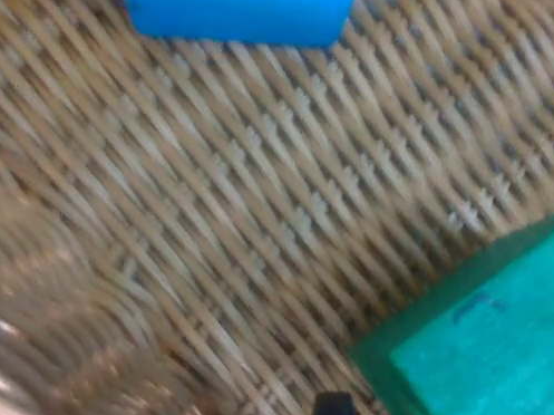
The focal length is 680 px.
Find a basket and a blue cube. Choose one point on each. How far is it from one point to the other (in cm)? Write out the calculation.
Basket: pixel (249, 202), depth: about 17.0 cm
Blue cube: pixel (253, 7), depth: about 15.2 cm
Offset across the image: about 4.2 cm
Depth offset = 17.0 - 15.2 = 1.8 cm
Distance = sqrt(offset across the image^2 + depth offset^2) = sqrt(4.2^2 + 1.8^2) = 4.6 cm
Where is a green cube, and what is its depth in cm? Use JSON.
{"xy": [516, 375], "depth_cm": 12.3}
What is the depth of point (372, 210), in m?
0.17
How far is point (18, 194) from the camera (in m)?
0.16
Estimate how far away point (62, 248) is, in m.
0.16
